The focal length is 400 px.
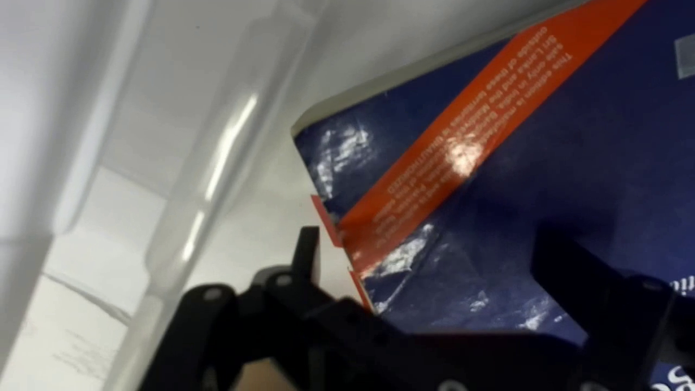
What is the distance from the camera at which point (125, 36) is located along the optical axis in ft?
0.581

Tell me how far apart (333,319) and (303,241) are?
0.052 metres

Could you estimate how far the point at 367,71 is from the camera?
0.178 metres

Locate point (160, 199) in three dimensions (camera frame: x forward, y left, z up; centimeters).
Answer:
(20.3, 9.7, -0.1)

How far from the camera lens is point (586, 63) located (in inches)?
5.57

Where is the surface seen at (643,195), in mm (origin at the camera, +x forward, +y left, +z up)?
(152, -111, 1)

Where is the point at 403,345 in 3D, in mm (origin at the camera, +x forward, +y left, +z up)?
(83, -11, -31)

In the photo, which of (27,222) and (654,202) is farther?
(27,222)

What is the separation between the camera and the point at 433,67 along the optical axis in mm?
148

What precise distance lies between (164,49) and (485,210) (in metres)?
0.155

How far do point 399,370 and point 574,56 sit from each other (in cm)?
12.7

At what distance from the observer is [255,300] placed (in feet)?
0.372

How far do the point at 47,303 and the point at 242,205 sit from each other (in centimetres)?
12.9

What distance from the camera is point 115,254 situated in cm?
21.5

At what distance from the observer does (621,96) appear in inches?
5.65

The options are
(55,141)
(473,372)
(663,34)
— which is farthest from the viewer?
(55,141)

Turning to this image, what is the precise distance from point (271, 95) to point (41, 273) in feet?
0.534

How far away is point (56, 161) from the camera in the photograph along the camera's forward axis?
7.64 inches

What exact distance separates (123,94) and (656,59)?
21.7 centimetres

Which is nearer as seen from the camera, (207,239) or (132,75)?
(132,75)

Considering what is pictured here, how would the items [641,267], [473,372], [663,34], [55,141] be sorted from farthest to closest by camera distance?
1. [55,141]
2. [641,267]
3. [663,34]
4. [473,372]

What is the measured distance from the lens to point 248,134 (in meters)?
0.190

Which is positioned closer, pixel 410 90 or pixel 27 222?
pixel 410 90
